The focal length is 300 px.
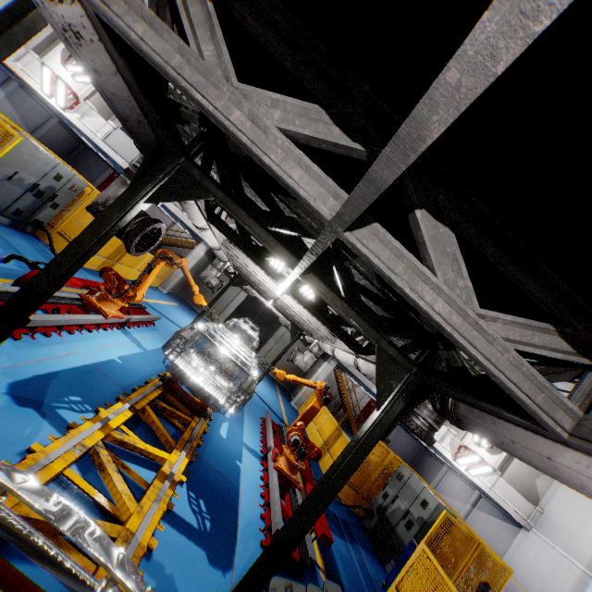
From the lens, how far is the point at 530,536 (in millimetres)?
18531

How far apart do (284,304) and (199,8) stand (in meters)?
8.22

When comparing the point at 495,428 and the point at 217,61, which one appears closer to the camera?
the point at 217,61

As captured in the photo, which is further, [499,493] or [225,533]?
[499,493]

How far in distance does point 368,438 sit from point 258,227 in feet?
9.47

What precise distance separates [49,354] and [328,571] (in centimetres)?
629

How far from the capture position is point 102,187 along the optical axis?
93.9 feet

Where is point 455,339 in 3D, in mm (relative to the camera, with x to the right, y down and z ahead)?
(990, 273, 1837)

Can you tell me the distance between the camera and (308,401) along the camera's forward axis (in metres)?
17.3

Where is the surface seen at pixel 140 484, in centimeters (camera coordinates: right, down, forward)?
(-203, 245, 385)

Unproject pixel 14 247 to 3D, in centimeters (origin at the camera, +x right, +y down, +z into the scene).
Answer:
(-684, -118, 719)

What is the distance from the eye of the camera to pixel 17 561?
234cm

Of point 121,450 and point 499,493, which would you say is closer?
point 121,450

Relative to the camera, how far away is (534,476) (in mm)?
20922

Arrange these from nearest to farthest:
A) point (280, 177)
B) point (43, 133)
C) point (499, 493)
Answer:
point (280, 177)
point (499, 493)
point (43, 133)

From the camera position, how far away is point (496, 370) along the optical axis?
5.99ft

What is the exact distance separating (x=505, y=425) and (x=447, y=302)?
4.67 feet

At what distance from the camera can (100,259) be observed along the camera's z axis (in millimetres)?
10477

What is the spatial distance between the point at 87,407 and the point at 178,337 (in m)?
1.63

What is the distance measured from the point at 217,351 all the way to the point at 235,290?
12.8m

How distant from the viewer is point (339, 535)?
7246mm

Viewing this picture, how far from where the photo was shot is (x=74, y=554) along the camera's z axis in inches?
103

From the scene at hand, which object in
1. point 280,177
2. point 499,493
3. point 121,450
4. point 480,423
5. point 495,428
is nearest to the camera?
point 280,177
